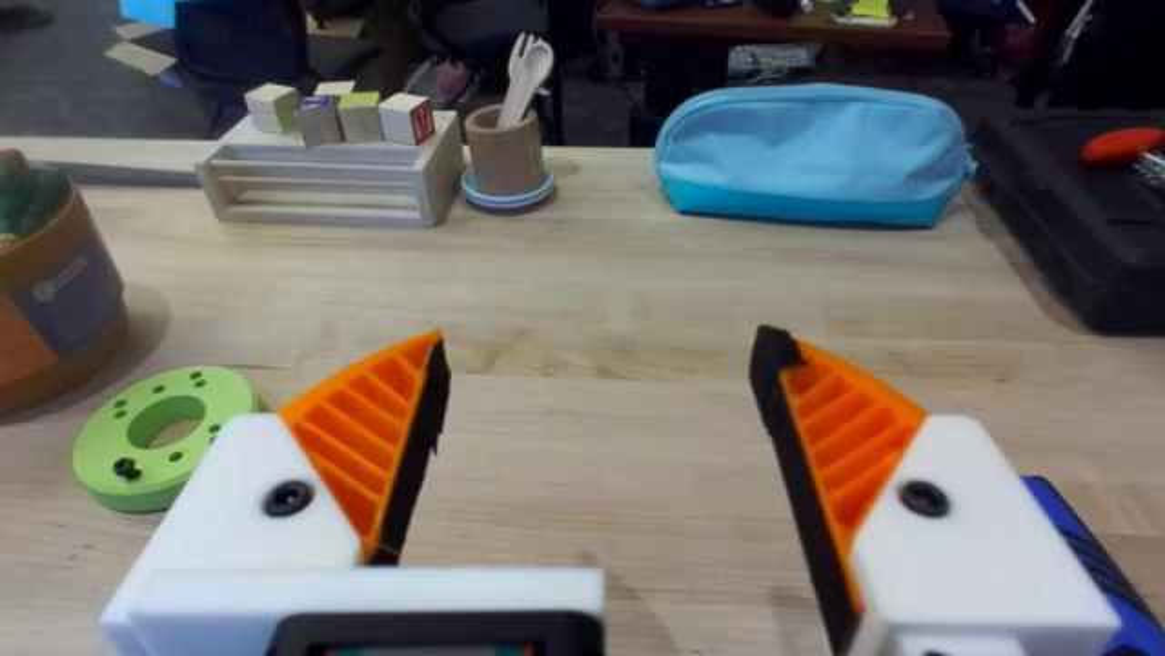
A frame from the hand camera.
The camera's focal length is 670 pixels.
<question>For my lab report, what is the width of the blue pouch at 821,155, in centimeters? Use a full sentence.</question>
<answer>The real width of the blue pouch at 821,155 is roughly 10.2 cm.</answer>
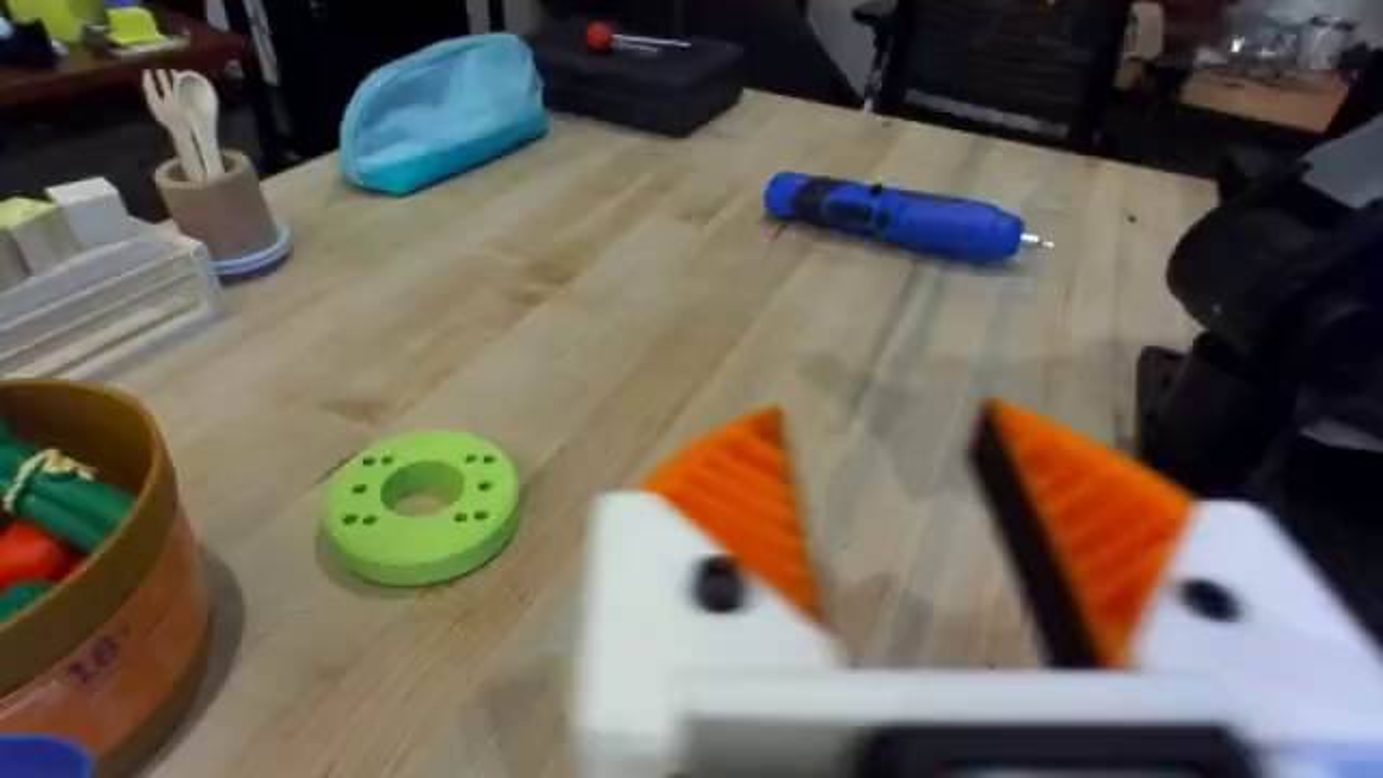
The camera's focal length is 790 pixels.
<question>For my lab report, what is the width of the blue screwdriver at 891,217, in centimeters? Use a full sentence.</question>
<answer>The real width of the blue screwdriver at 891,217 is roughly 4.5 cm.</answer>
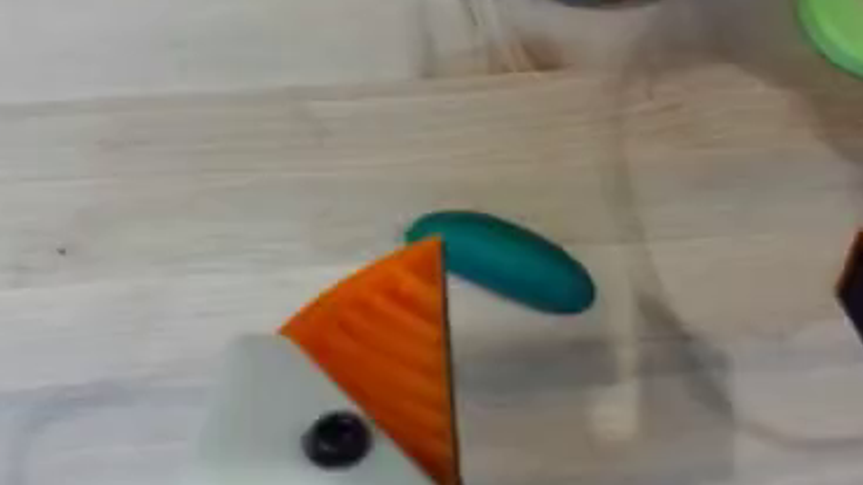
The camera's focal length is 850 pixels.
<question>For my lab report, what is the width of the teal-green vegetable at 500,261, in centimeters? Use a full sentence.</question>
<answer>The real width of the teal-green vegetable at 500,261 is roughly 3.3 cm.</answer>
